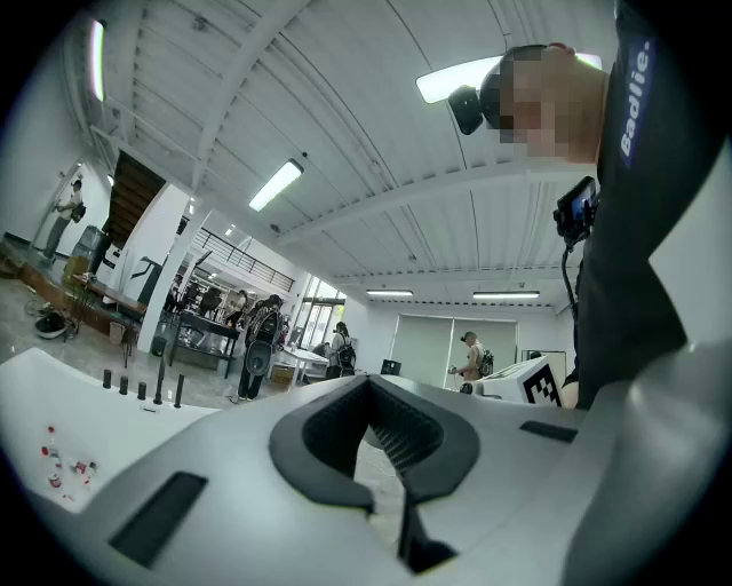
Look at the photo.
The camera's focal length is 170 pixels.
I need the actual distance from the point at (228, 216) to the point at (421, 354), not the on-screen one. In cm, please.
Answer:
~565.1 cm
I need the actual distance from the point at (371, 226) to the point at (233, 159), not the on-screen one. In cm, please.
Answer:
~217.7 cm
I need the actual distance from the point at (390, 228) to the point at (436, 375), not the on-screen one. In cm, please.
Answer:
~407.1 cm
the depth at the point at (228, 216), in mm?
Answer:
~2546 mm
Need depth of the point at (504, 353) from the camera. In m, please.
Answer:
~3.581 m
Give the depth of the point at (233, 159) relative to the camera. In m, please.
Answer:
~1.617 m
